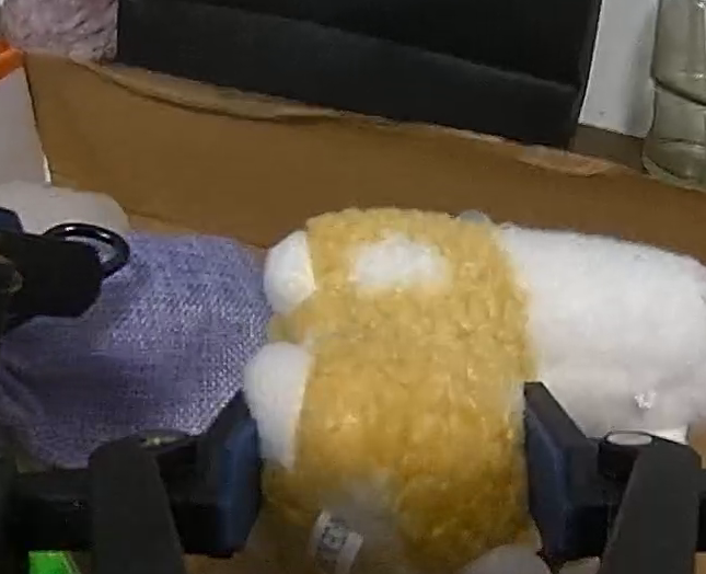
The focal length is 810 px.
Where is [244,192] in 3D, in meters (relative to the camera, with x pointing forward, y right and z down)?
(0.337, -0.045, -0.039)

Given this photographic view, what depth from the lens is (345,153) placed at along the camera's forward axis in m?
0.31

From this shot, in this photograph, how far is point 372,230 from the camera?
0.16m

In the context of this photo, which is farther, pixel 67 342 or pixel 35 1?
pixel 35 1

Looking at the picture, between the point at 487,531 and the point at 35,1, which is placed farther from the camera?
the point at 35,1

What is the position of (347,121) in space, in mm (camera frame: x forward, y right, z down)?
(301, -2, -62)

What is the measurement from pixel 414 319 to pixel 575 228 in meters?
0.17

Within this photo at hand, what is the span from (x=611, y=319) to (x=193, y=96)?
21.2 centimetres

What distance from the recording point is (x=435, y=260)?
15.7 centimetres

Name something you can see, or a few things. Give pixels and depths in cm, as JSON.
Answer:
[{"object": "yellow-and-white fleecy plush animal", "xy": [449, 341], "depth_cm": 13.9}]

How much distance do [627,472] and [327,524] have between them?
4.6 cm

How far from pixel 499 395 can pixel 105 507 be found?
2.70 inches

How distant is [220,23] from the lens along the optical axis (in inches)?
16.09

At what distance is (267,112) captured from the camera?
1.007ft

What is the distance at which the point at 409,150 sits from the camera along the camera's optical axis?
299 mm

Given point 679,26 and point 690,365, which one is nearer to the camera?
point 690,365

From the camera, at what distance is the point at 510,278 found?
0.16 m

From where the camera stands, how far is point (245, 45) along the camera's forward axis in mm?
410
